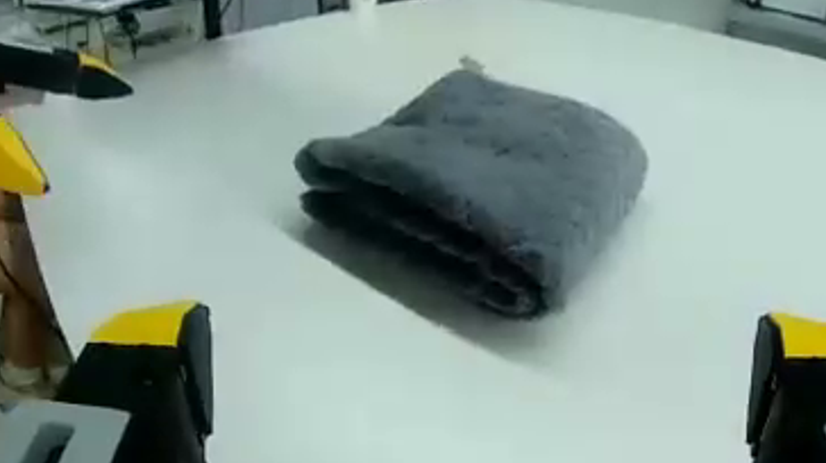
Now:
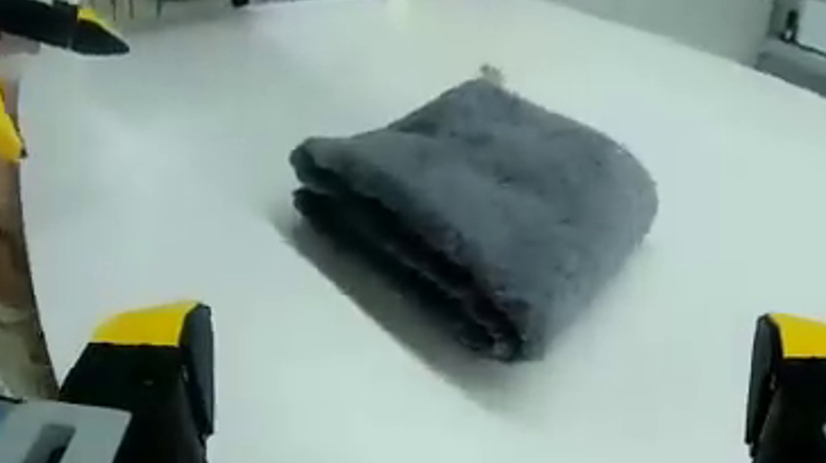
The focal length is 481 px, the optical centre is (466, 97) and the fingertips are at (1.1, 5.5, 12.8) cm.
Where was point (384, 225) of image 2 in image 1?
[394, 207]
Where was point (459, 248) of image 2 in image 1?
[469, 215]
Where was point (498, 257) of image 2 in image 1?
[506, 217]
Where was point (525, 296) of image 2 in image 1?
[537, 247]
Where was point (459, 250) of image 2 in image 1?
[469, 217]
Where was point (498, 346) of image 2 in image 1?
[520, 301]
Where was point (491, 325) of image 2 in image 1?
[508, 281]
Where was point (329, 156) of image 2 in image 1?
[332, 154]
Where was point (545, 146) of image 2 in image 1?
[533, 119]
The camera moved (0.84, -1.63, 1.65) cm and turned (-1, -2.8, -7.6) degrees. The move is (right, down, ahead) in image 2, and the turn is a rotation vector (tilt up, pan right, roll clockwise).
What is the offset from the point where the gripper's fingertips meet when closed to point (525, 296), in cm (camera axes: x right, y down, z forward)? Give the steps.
Same point in image 1: (537, 247)
Lens distortion: too large to triangulate
Depth by eye ≈ 19.2 cm
Right of the camera ≈ 2.5 cm
Down from the camera ≈ 8.5 cm
From the fingertips = (right, down, depth) − fingertips = (2.5, 8.5, 19.2) − (1.1, 5.5, 12.8) = (1.4, 3.0, 6.4) cm
Between the fingers? no
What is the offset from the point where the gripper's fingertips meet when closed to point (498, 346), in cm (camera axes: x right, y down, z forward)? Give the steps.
Same point in image 1: (520, 301)
Lens distortion: too large to triangulate
Depth by eye ≈ 19.8 cm
Right of the camera ≈ 1.4 cm
Down from the camera ≈ 11.3 cm
From the fingertips = (right, down, depth) − fingertips = (1.4, 11.3, 19.8) − (1.1, 5.5, 12.8) = (0.3, 5.8, 7.0) cm
Between the fingers? no
